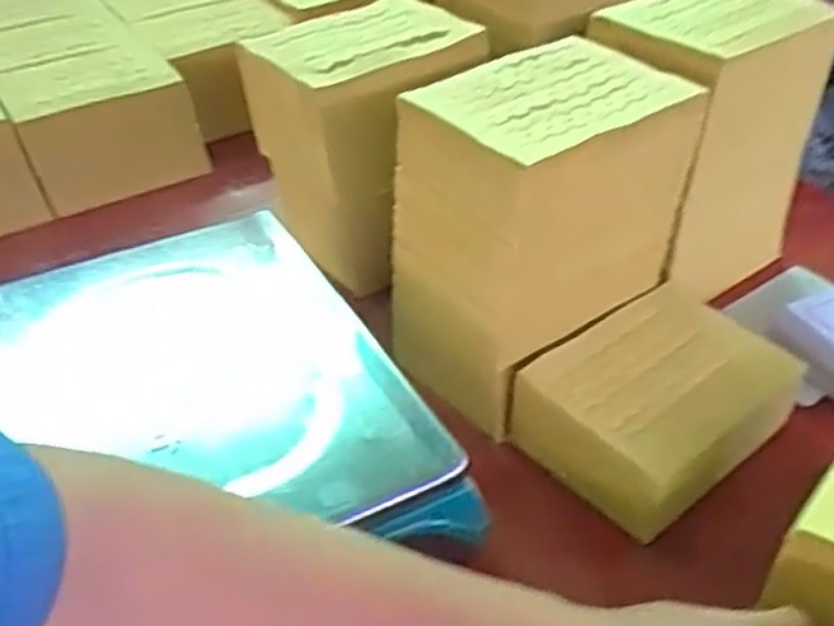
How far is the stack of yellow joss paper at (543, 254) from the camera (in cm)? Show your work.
Opposite edges: (504, 56), (502, 437)
Real span ≈ 26.7 cm
Apparent span = √((504 − 502)² + (437 − 56)²) = 381 px
Focal length ≈ 880 px
Distance = focal length × real span ÷ apparent span = 880 × 26.7 ÷ 381 = 61.7 cm
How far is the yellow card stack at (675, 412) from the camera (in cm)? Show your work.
Opposite edges: (560, 480), (739, 323)
Real span ≈ 16.0 cm
Apparent span = √((739 − 560)² + (480 − 323)²) = 238 px
Distance = focal length × real span ÷ apparent span = 880 × 16.0 ÷ 238 = 59.2 cm
